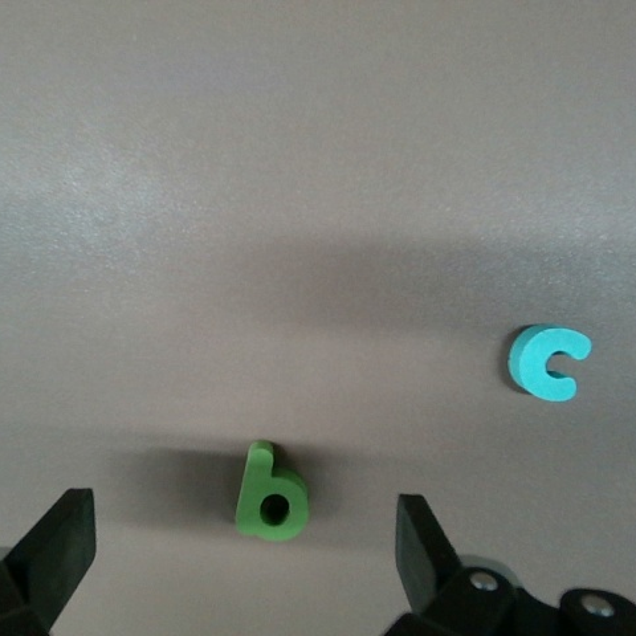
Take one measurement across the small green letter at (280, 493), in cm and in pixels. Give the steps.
True span: about 2.3 cm
Edge pixels: (241, 485), (307, 499)
Span in pixels = sqrt((307 - 241)^2 + (499 - 485)^2) = 67 px
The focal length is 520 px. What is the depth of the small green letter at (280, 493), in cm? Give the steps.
Distance = focal length * true span / span in pixels = 520 * 2.3 / 67 = 17.9 cm
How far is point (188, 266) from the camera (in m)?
0.174
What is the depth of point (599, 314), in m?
0.174
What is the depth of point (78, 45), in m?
0.163
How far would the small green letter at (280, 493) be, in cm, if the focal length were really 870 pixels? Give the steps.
Distance = focal length * true span / span in pixels = 870 * 2.3 / 67 = 29.9 cm
